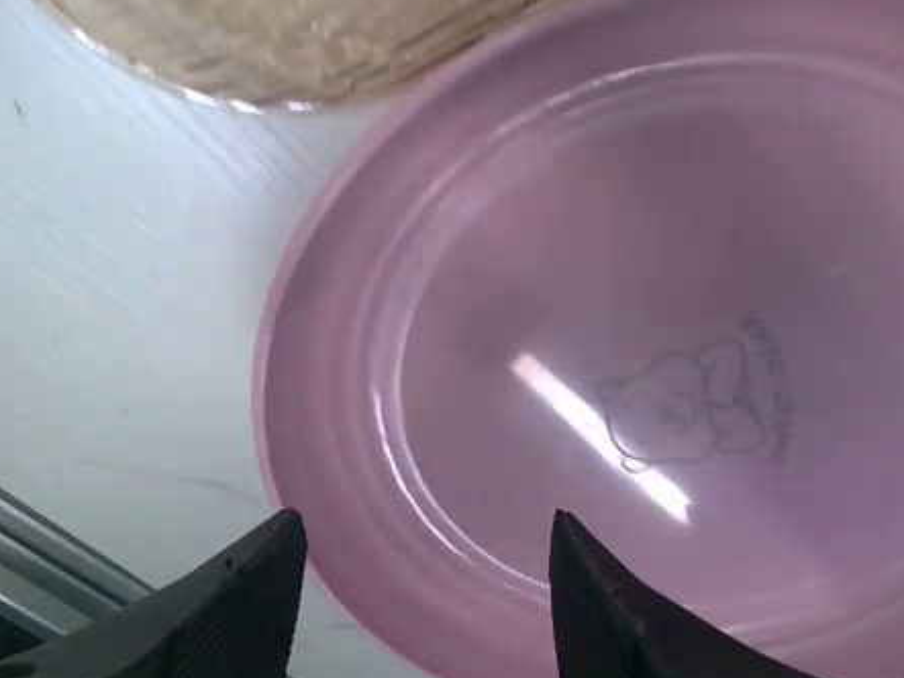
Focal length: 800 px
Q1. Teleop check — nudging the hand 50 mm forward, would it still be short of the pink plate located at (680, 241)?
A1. yes

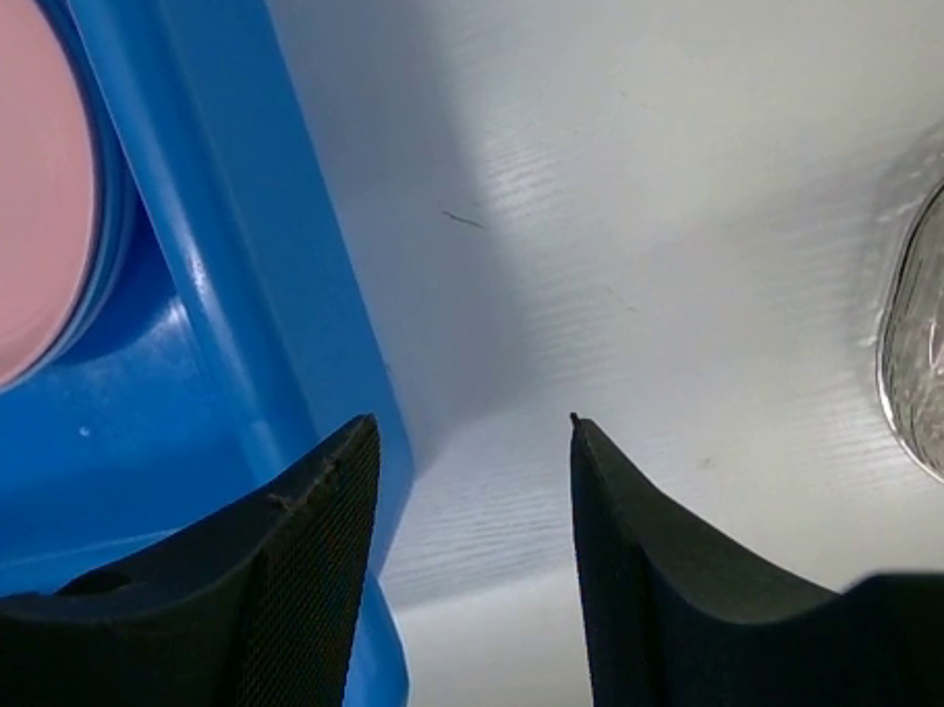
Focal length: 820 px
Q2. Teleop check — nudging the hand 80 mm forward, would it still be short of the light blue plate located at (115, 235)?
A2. yes

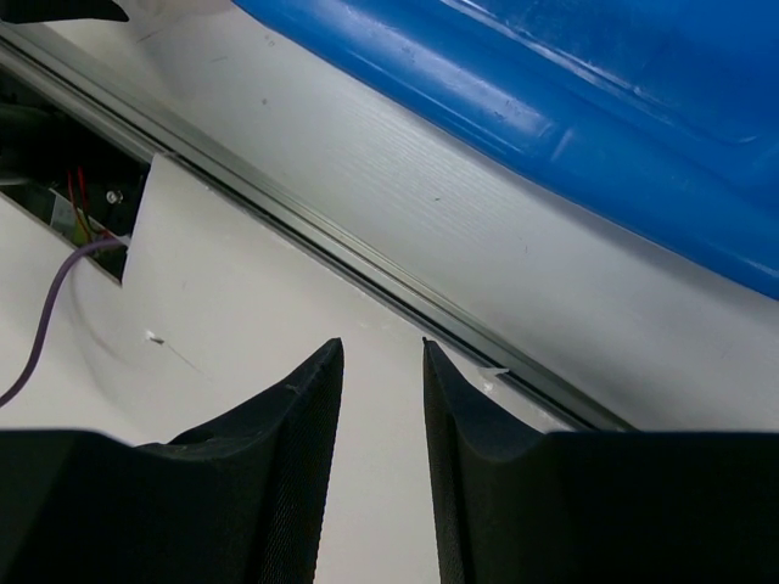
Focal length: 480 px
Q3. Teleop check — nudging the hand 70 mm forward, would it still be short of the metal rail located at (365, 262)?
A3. yes

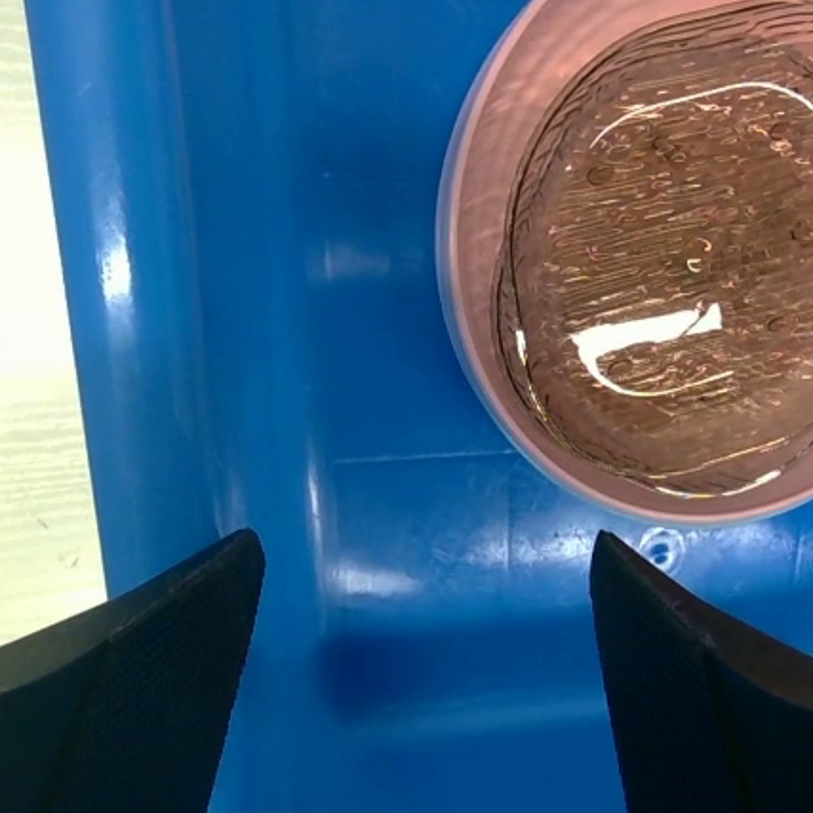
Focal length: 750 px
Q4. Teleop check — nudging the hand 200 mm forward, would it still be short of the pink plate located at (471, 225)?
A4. no

